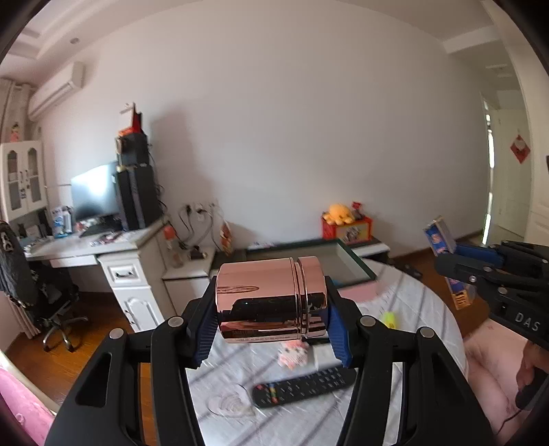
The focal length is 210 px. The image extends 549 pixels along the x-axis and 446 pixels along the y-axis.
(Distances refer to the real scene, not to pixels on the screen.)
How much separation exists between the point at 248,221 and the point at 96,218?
4.105 ft

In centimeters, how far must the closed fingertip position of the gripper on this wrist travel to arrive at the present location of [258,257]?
47.4

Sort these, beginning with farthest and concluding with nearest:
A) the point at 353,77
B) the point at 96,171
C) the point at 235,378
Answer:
the point at 353,77 → the point at 96,171 → the point at 235,378

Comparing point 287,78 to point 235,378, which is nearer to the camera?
point 235,378

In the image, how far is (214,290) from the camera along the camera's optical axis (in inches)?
3.96

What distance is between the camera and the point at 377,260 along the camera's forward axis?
1295 mm

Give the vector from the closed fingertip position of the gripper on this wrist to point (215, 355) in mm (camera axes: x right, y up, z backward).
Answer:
(-91, -189, -175)

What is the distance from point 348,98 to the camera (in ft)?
4.36

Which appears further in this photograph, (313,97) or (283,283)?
(313,97)

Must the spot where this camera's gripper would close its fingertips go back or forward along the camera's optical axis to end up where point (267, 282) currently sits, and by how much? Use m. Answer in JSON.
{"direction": "back", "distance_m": 0.033}

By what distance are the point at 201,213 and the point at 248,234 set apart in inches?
14.38

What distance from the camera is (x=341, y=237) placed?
138.3 cm

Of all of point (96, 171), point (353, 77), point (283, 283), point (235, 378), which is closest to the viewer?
point (283, 283)

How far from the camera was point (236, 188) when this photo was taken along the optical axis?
1426 mm

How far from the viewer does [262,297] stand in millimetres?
93

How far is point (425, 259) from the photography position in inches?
68.20

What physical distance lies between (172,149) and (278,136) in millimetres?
748

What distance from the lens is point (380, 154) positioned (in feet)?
4.84

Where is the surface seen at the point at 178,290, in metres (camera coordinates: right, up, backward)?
(-0.556, -0.395, -1.170)

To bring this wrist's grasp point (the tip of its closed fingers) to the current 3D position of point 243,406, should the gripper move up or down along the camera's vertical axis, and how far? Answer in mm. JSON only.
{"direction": "down", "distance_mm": 213}

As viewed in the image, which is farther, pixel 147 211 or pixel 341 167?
pixel 341 167

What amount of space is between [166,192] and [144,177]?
271mm

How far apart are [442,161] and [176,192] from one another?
8.136 feet

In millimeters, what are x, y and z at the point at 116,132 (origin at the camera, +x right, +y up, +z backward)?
(-1178, 718, -1191)

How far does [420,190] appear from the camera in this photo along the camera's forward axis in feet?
5.27

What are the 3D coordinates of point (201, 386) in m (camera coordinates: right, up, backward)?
(-0.104, -0.245, -0.242)

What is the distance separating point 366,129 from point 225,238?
4.424 ft
